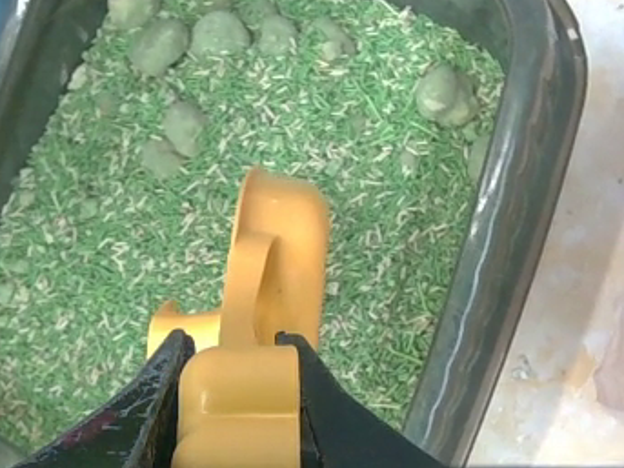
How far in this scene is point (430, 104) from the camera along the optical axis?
0.348m

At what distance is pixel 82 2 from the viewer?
0.360 meters

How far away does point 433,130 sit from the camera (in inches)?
14.05

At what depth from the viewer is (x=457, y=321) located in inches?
10.60

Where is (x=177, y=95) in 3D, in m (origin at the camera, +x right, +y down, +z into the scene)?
(-0.068, -0.069, 0.355)

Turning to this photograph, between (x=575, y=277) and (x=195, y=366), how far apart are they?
29.0 cm

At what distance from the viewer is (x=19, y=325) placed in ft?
1.169

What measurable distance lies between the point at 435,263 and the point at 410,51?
108 mm

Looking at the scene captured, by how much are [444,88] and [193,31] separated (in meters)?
0.128

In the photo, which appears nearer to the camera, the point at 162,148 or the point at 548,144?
the point at 548,144

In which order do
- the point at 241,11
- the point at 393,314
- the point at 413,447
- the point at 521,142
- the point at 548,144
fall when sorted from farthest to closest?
the point at 241,11
the point at 393,314
the point at 548,144
the point at 521,142
the point at 413,447

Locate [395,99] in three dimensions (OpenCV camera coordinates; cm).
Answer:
(4.1, -6.6, 35.7)

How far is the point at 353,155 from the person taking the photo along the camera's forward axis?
0.348m

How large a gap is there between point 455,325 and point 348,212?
9.4cm

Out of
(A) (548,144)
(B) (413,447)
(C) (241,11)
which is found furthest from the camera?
(C) (241,11)

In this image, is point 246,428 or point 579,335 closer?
point 246,428

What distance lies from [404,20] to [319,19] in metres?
0.045

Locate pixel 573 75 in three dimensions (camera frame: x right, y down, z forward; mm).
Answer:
(108, -66, 305)

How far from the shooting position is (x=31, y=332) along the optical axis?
0.356 m

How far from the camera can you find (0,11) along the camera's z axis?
389 millimetres

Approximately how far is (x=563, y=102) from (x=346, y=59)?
10.8cm

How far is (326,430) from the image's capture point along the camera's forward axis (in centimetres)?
9.5

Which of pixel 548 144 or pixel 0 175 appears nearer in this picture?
pixel 548 144
